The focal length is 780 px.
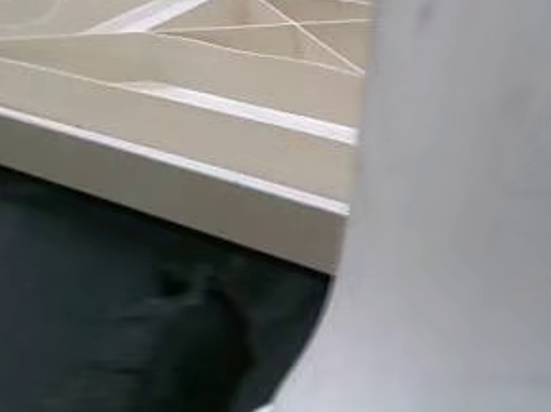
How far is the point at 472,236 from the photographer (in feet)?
0.203

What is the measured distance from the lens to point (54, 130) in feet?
1.252

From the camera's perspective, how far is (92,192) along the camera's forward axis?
0.387 metres

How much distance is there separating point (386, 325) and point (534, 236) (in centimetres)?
1.4

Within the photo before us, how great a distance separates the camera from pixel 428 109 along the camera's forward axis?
0.066 meters

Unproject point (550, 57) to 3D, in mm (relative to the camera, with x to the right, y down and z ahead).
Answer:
(22, -12, 61)

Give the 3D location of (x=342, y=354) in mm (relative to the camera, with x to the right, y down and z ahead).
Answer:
(6, 13, 66)

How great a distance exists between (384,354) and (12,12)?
558mm

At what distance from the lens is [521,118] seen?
61 mm

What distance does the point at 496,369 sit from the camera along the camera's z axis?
59mm

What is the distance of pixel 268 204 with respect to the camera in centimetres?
32.4

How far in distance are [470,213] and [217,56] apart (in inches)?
16.26

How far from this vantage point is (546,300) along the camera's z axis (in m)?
0.059

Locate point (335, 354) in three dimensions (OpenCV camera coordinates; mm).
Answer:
(5, 13, 67)

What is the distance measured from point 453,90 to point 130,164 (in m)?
0.308

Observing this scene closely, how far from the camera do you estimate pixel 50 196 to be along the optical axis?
0.398 meters
